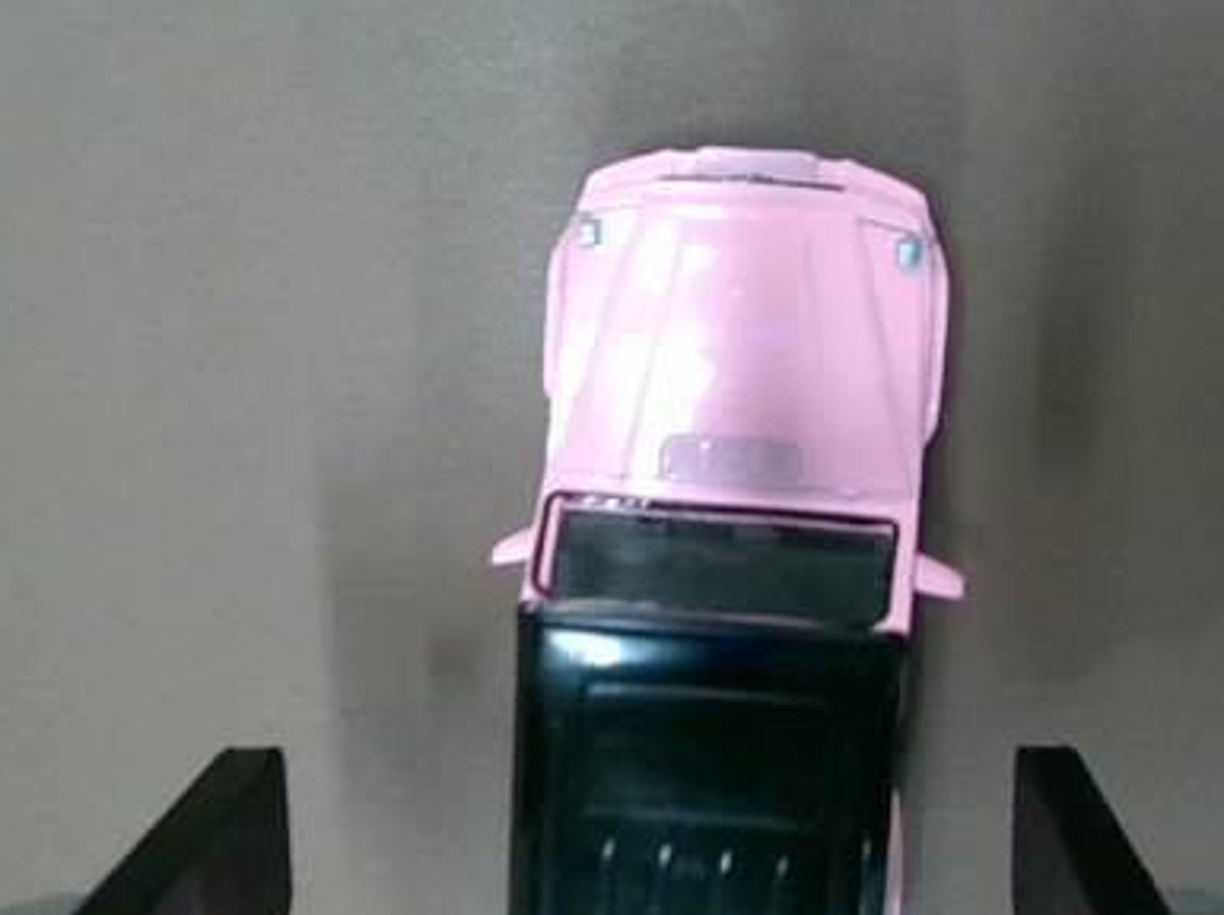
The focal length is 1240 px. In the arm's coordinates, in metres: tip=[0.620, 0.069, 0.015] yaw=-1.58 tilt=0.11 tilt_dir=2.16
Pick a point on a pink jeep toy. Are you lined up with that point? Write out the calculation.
Pink jeep toy: pixel (745, 303)
Going straight down, the gripper lands at: (654, 774)
Offset right in the image ≈ 0.014 m
Offset up in the image ≈ 0.065 m
Image right, in the arm's axes = (cos(yaw), sin(yaw)) = (cos(-1.58), sin(-1.58)) = (-0.009, -1.000)
Image up, in the arm's axes = (-sin(yaw), cos(yaw)) = (1.000, -0.009)
Move = offset right × image right + offset up × image up = 0.014 × (-0.009, -1.000) + 0.065 × (1.000, -0.009) = (0.065, -0.015) m
New position = tip + move = (0.620, 0.069) + (0.065, -0.015) = (0.685, 0.054) m
Length of the move = √(0.065² + (-0.015)²) = 0.067 m
Lined up (within 0.02 m)? 0.067 ≥ 0.02, so no
